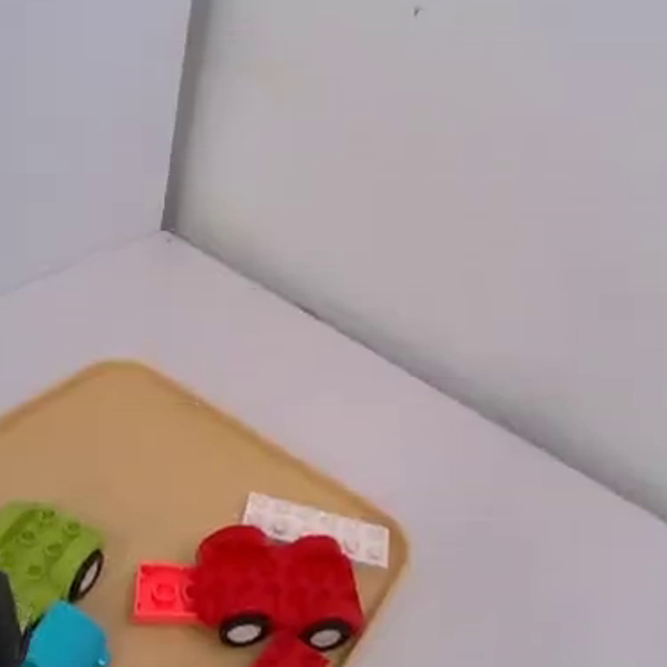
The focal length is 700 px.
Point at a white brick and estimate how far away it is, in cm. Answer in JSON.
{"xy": [317, 524], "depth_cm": 45.3}
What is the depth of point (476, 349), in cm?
62.6
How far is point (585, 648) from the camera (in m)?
0.451
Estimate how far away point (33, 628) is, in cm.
33.0
